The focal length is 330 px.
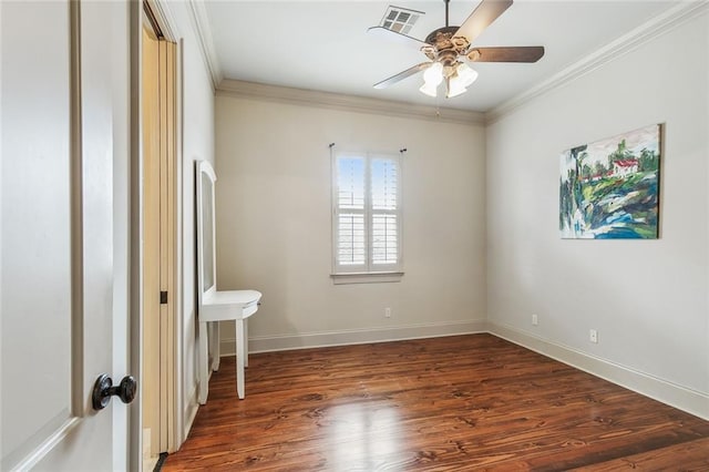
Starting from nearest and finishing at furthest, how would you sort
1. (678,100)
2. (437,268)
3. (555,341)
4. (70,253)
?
(70,253) < (678,100) < (555,341) < (437,268)

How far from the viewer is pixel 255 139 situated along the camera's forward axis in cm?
364

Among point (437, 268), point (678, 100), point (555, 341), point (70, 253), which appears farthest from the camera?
point (437, 268)

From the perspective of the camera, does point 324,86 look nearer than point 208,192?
No

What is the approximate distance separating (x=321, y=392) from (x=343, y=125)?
2838mm

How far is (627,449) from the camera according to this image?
1994 mm

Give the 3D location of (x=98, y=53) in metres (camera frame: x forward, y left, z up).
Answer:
(0.73, 0.56, 0.40)

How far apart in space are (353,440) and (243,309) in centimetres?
121

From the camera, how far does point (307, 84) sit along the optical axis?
3.61 m

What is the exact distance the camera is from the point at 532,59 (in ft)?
7.39

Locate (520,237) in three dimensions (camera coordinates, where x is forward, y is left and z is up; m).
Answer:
(3.92, -1.95, -0.02)

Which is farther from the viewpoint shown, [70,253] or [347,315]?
[347,315]

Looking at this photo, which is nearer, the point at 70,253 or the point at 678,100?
the point at 70,253

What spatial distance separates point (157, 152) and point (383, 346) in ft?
9.87

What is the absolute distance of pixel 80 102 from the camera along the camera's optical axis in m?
0.65

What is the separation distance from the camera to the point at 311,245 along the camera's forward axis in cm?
379

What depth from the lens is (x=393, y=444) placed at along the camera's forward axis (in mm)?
2029

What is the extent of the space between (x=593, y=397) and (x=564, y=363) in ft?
2.28

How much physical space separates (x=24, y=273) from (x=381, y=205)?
12.0ft

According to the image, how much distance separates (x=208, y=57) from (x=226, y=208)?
143 centimetres

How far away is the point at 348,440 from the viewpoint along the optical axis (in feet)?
6.81

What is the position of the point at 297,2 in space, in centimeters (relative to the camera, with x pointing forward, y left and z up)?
(237, 40, 165)

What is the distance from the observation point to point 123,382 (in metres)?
0.77
